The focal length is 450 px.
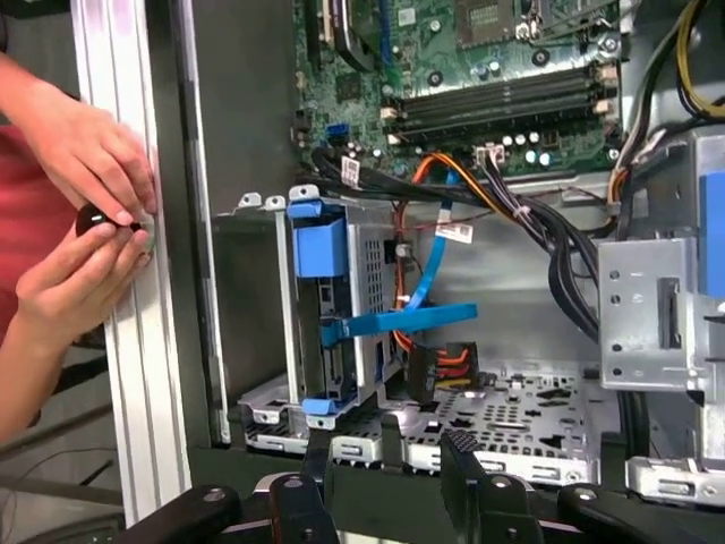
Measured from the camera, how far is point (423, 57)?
0.35 meters

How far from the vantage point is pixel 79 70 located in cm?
51.0

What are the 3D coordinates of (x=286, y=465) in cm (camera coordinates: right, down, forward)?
(-3.9, 10.0, 23.8)

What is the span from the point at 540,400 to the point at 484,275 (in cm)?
10.9

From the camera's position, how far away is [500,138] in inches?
12.93

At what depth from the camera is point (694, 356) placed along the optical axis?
6.88 inches

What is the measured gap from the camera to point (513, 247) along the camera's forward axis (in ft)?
1.15

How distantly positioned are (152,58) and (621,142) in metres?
0.30

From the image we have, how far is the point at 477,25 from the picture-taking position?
1.080 feet

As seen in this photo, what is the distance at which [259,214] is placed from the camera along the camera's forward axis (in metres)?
0.26

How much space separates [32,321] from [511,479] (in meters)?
0.51

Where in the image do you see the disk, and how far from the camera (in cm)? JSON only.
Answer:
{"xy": [312, 349], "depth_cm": 25.0}

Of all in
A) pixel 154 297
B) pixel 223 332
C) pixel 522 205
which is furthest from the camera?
pixel 154 297

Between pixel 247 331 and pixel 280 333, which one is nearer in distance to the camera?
pixel 247 331

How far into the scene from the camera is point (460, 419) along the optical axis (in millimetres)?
271

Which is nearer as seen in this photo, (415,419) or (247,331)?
(415,419)

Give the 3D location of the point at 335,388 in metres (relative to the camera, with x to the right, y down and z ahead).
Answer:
(-0.013, 0.061, 0.245)

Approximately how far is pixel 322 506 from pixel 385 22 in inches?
13.90
